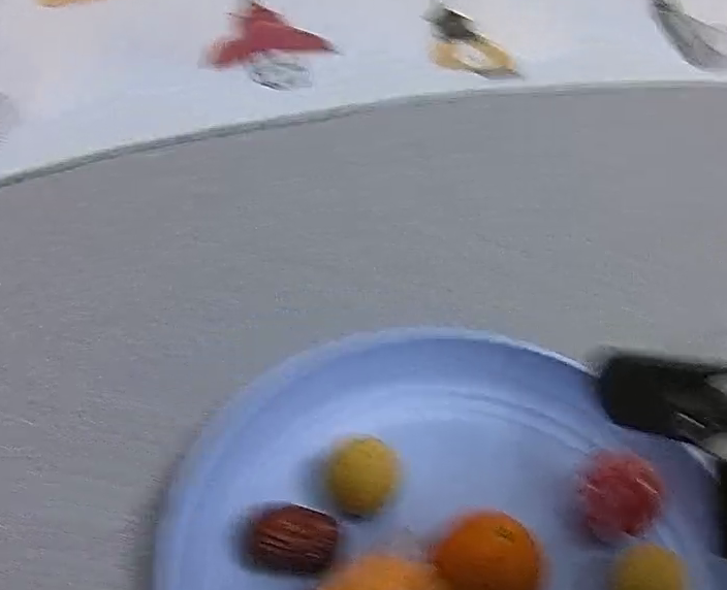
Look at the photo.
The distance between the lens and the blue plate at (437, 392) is 28.6 cm.
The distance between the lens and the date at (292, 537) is 22.7 cm.
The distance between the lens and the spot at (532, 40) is 53.9 cm.
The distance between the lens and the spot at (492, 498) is 26.4 cm.
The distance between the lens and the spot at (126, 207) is 35.8 cm.
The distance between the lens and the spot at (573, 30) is 56.2 cm.
